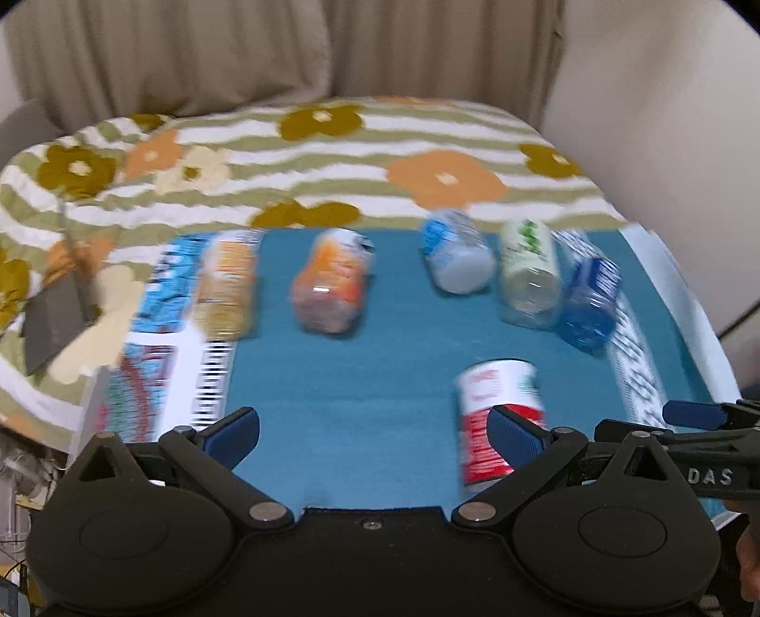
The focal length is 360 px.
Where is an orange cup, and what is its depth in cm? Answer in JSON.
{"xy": [333, 280], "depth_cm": 28.6}
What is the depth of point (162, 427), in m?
0.262
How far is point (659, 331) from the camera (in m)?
0.334
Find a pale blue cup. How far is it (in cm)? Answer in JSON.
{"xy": [456, 259], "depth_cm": 32.0}
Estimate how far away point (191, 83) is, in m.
1.000
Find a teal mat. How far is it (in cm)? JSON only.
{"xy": [371, 370], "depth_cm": 30.6}
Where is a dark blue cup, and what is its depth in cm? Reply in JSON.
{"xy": [592, 297], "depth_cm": 29.0}
